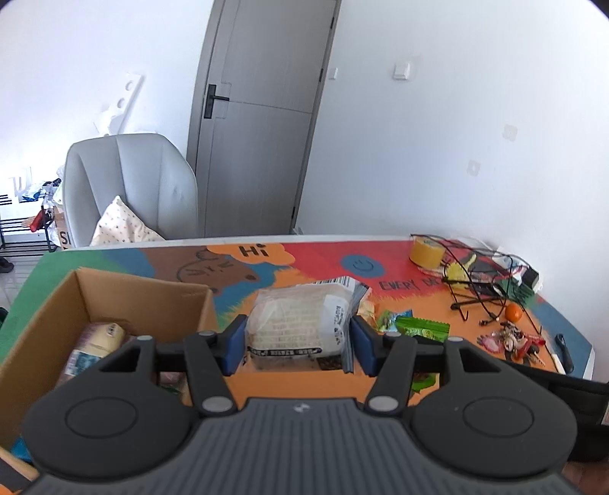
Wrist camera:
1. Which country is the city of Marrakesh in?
Marrakesh is in Morocco.
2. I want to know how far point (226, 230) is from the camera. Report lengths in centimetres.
208.1
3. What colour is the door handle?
Black
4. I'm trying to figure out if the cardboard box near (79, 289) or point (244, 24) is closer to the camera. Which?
cardboard box near (79, 289)
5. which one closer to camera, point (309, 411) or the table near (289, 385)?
point (309, 411)
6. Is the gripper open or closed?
Partly closed, around a packet
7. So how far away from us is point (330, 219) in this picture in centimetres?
177.6
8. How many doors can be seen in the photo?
One
